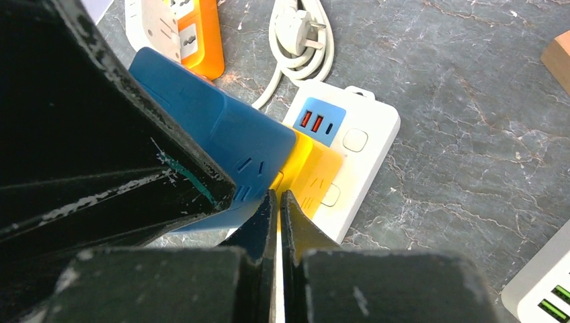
<question>From the camera's view, is the claim 'the white power strip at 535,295 is not right of the orange socket block at 204,23' mistaken? Answer in JSON.</question>
<answer>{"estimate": "yes"}</answer>
<question>If the gripper traveled in a straight line from the camera to each object, which trip would be longer, the wooden block at 554,58 or the orange socket block at 204,23? Answer in JSON.</question>
<answer>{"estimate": "the orange socket block"}</answer>
<question>To reach the orange socket block at 204,23 starting at the white power strip, which would be the wrong way to move in the image, right or left? Answer in JSON.</question>
<answer>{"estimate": "right"}</answer>
<question>At a constant speed, which of the white power strip or the orange socket block at 204,23 would the camera reach sooner if heading straight for it? Answer in JSON.</question>
<answer>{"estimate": "the white power strip"}</answer>
